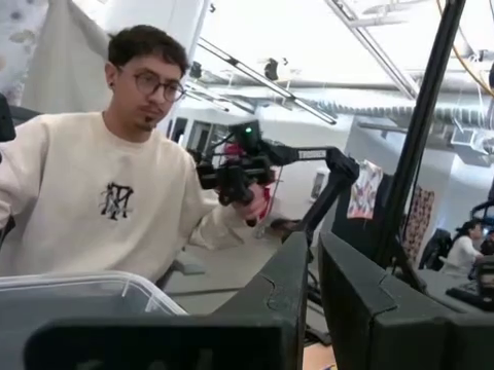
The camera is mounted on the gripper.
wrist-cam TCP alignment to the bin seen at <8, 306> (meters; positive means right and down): [-0.227, 0.125]
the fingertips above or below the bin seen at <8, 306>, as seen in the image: above
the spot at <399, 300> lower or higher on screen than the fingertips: lower
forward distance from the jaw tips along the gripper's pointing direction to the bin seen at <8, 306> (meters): 0.115
